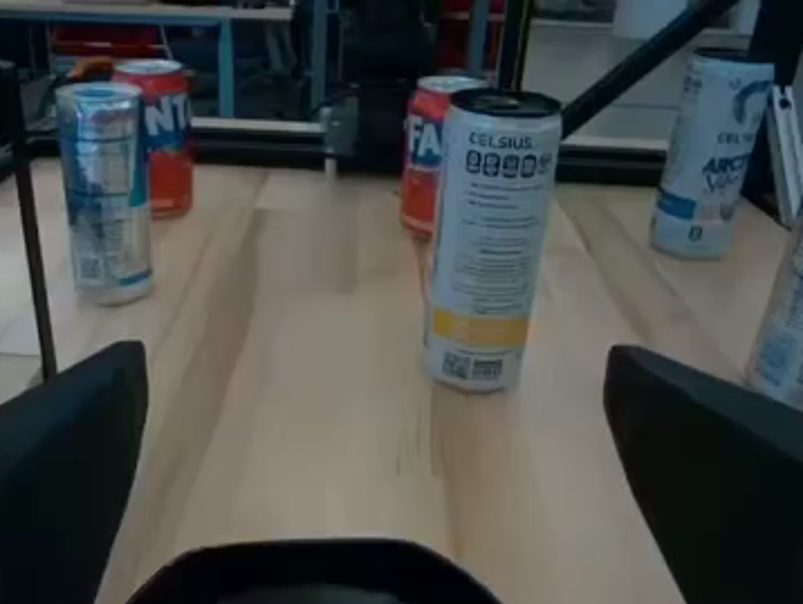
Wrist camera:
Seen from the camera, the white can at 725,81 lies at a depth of 52.1 centimeters.
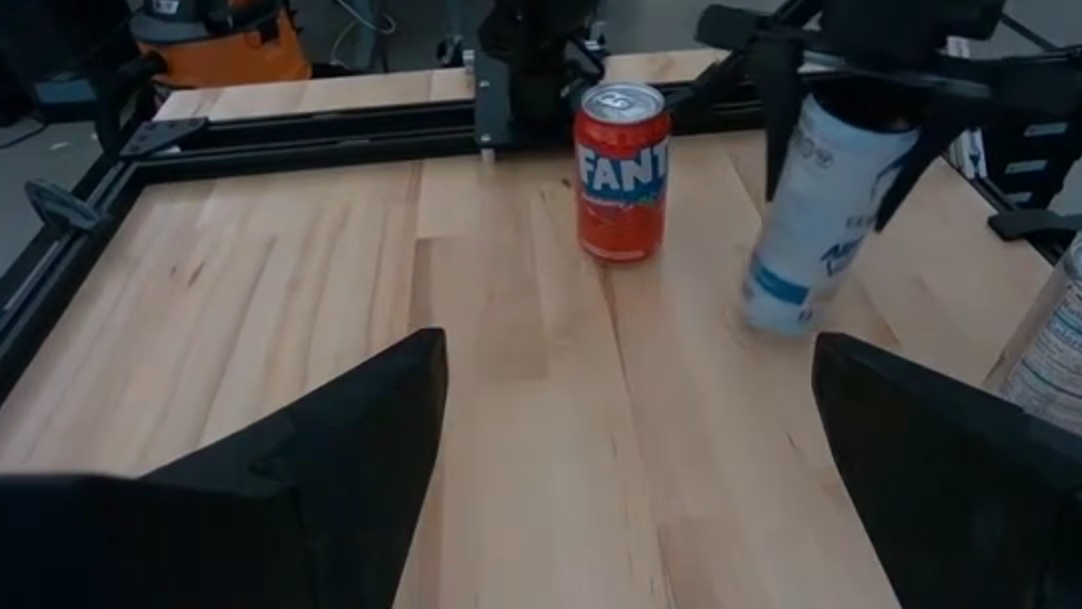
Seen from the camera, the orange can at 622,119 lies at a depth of 41.3 centimeters.
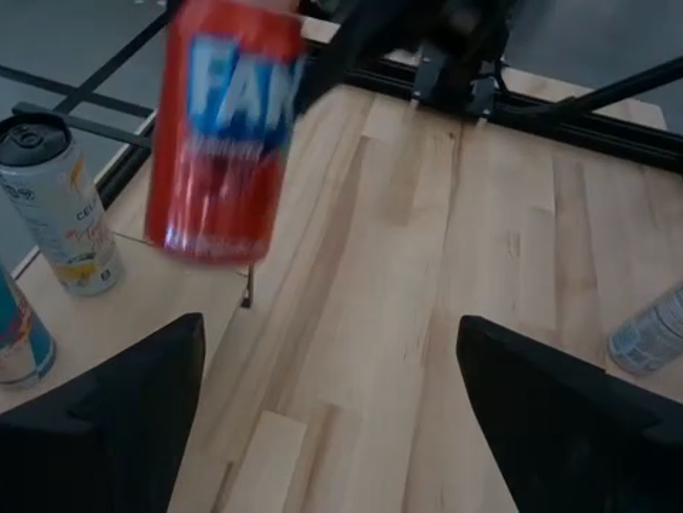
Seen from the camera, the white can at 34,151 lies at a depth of 30.1 centimeters.
